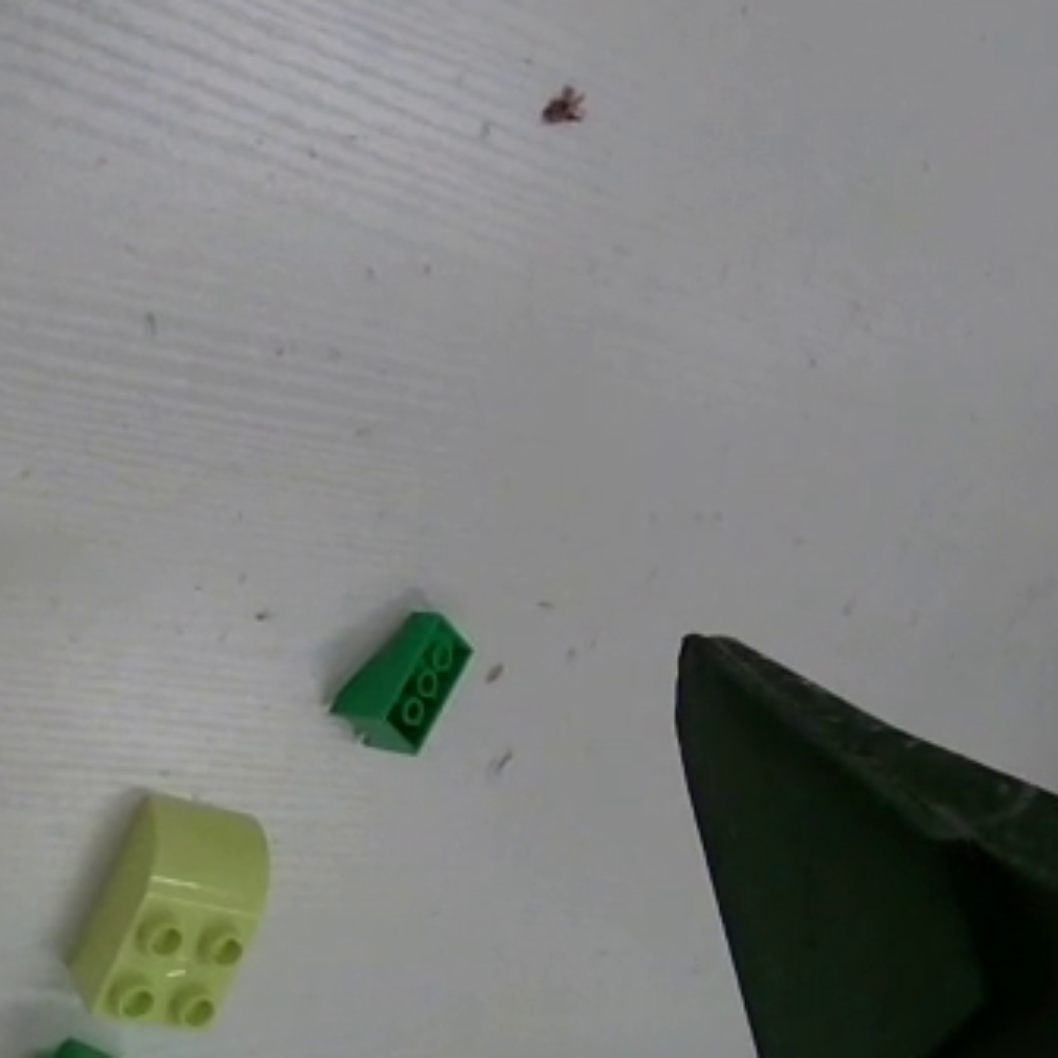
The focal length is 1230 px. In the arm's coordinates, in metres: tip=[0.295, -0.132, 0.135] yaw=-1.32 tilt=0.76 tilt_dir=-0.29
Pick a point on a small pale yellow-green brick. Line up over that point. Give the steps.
Small pale yellow-green brick: at (171, 927)
Going straight down, the gripper lands at: (62, 472)
Offset right in the image ≈ 0.014 m
Offset up in the image ≈ -0.104 m
Image right, in the arm's axes = (cos(yaw), sin(yaw)) = (cos(-1.32), sin(-1.32)) = (0.248, -0.969)
Image up, in the arm's axes = (-sin(yaw), cos(yaw)) = (0.969, 0.248)
Move = offset right * image right + offset up * image up = 0.014 * (0.248, -0.969) + (-0.104) * (0.969, 0.248) = (-0.097, -0.039) m
Target = tip + move = (0.295, -0.132) + (-0.097, -0.039) = (0.198, -0.171) m
Distance to move = sqrt((-0.097)^2 + (-0.039)^2) = 0.105 m
Lined up already (within 0.02 m)? 0.105 >= 0.02, so no
